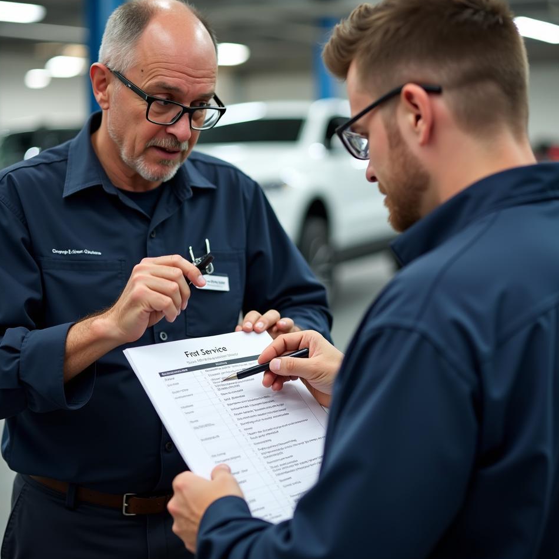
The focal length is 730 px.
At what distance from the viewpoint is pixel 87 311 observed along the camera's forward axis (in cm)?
166

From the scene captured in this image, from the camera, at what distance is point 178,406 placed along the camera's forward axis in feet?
4.29

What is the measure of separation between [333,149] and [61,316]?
5.02 meters

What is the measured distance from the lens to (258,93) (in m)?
29.0

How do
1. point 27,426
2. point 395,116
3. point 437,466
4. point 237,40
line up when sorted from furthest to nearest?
point 237,40 → point 27,426 → point 395,116 → point 437,466

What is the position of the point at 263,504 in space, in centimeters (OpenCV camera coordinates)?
(-3, 35, 115)

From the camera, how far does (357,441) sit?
2.81 feet

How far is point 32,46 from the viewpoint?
20.4 metres

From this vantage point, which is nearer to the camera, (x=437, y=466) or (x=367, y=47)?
(x=437, y=466)

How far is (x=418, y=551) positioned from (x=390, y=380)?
8.3 inches

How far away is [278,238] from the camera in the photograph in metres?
2.00

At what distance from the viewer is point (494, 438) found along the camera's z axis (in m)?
0.88

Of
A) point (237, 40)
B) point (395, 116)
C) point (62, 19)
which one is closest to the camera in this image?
point (395, 116)

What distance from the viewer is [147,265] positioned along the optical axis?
1.42m

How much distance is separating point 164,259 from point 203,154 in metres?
0.64

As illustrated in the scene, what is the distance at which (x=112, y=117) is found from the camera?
5.73ft

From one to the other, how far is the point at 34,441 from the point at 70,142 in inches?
28.9

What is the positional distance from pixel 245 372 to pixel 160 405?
0.22 metres

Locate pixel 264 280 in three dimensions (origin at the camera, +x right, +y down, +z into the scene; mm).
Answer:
(-39, 3, 1955)

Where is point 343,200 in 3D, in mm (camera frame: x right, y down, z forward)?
(571, -702, 6463)

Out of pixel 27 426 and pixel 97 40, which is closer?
pixel 27 426

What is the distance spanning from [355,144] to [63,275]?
0.76m

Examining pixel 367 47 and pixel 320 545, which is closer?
pixel 320 545
